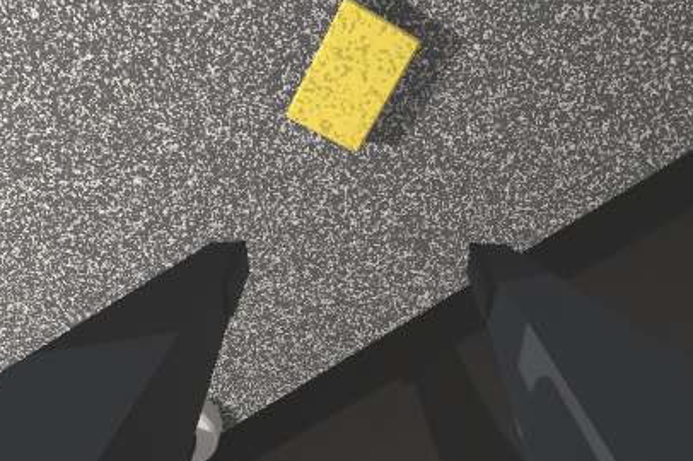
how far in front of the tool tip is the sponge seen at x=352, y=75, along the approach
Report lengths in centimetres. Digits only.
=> 19.8
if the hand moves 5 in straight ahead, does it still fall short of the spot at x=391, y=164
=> yes
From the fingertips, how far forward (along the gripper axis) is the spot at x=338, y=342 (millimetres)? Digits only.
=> 217
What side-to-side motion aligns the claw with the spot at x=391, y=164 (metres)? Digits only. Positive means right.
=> 0.026
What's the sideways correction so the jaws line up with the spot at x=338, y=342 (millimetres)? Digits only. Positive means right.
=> -18
